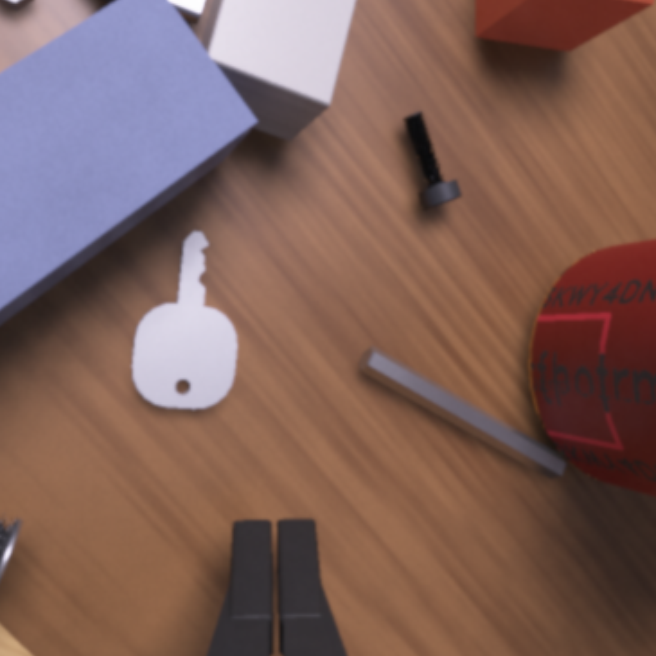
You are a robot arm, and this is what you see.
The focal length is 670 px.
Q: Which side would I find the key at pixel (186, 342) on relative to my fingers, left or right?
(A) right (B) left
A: (B)
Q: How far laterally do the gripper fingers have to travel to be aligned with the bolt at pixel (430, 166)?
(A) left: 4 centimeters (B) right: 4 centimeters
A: (B)
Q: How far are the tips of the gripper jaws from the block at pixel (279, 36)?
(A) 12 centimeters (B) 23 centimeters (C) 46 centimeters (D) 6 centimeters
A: (A)
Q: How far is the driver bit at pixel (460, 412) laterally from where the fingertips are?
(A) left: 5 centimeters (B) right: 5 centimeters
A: (B)
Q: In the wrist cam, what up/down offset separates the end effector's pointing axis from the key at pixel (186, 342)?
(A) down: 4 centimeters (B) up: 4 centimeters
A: (B)
